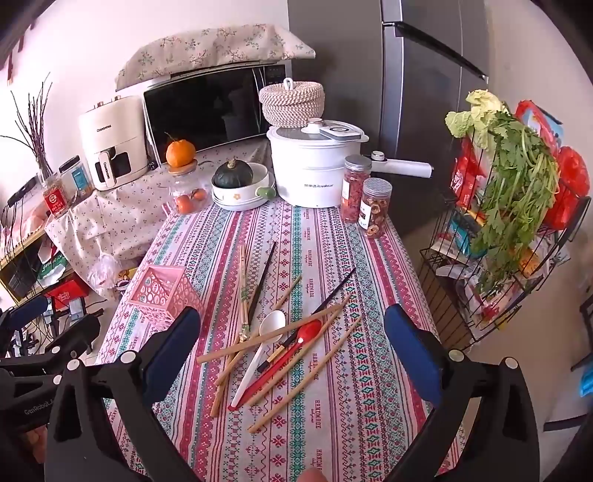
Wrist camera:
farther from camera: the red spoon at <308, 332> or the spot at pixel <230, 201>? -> the spot at pixel <230, 201>
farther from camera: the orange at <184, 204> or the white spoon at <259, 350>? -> the orange
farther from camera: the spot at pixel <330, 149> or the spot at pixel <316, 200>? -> the spot at pixel <316, 200>
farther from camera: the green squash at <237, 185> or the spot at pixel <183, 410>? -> the green squash at <237, 185>
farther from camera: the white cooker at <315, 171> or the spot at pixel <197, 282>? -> the white cooker at <315, 171>
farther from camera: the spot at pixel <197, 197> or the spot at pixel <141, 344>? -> the spot at pixel <197, 197>
